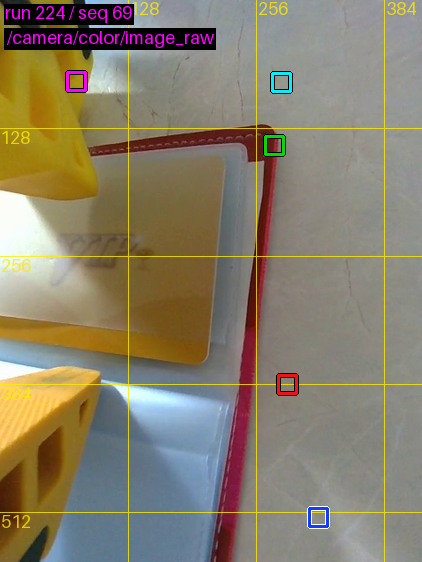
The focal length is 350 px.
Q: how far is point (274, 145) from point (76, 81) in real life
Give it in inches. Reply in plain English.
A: The distance of point (76, 81) from point (274, 145) is about 3.0 inches.
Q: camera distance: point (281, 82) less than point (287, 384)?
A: Nope.
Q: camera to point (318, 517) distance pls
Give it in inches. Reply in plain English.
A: The camera's distance to point (318, 517) comes out to 2.9 inches.
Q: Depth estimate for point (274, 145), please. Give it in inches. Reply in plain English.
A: In camera coordinates, point (274, 145) has a depth of 4.0 inches.
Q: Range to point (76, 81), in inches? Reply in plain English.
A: The camera's distance to point (76, 81) comes out to 4.9 inches.
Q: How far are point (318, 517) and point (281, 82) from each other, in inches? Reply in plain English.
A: Point (318, 517) and point (281, 82) are 4.7 inches apart.
